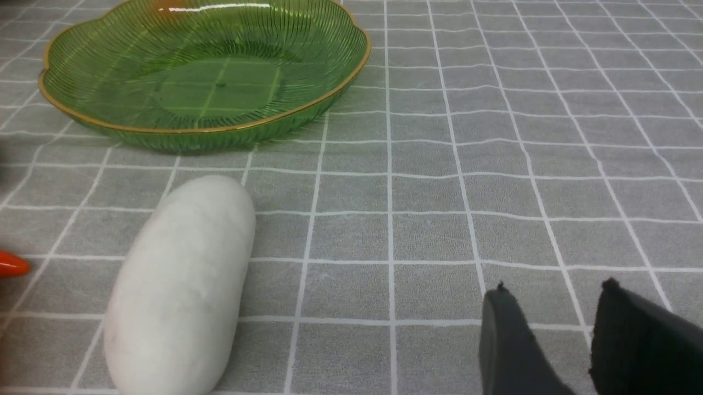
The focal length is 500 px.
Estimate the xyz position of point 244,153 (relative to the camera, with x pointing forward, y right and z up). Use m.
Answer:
(0.344, -0.081, 0.036)

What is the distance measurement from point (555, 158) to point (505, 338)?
279 millimetres

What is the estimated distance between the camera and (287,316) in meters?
0.250

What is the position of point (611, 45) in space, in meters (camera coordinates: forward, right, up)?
(0.462, 0.230, 0.149)

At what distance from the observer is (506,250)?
28.1cm

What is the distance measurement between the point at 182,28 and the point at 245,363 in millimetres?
343

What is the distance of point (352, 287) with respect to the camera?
0.861ft

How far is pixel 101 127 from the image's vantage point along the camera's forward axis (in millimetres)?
320

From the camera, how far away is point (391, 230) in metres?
0.293

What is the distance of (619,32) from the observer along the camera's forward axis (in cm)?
48.2

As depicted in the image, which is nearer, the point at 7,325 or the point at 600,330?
the point at 600,330

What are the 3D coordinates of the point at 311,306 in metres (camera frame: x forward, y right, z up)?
(0.254, -0.026, -0.051)

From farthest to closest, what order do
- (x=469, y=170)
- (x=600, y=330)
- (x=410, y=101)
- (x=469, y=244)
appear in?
(x=410, y=101) > (x=469, y=170) > (x=469, y=244) > (x=600, y=330)

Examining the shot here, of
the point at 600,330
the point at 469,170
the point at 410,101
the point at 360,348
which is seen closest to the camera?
the point at 600,330

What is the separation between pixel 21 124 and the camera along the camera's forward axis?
1.223 feet

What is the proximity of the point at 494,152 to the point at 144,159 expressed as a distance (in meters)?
0.241

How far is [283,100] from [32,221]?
19.0 centimetres

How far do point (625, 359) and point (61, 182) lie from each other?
0.338m

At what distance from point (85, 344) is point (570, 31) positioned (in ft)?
1.566

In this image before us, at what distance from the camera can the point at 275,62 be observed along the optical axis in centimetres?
44.1

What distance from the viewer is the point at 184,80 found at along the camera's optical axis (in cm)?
41.8

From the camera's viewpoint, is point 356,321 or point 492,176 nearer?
point 356,321

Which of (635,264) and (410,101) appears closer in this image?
(635,264)
